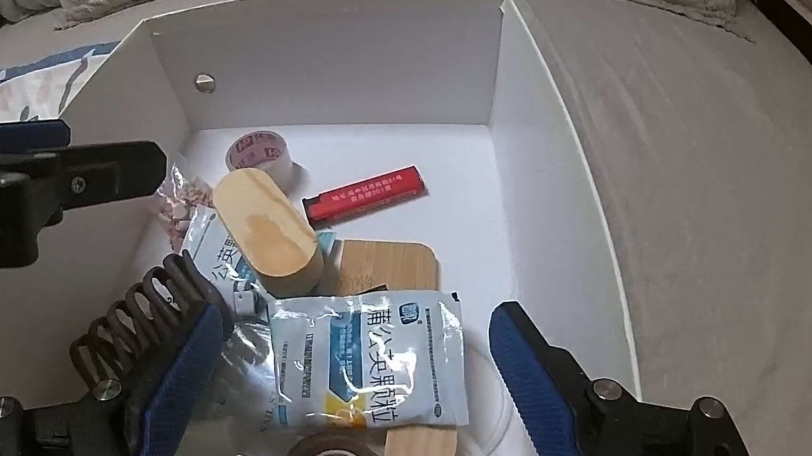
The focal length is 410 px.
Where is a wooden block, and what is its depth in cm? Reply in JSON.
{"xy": [266, 232], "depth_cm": 21.2}
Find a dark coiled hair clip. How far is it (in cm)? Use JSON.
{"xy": [136, 326], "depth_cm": 17.4}
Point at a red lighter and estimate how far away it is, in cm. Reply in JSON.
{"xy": [365, 196], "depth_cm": 25.4}
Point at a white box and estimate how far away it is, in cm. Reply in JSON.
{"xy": [559, 167], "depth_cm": 14.6}
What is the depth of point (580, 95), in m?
0.343
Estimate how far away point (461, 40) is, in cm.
24.7
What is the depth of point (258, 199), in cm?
22.8
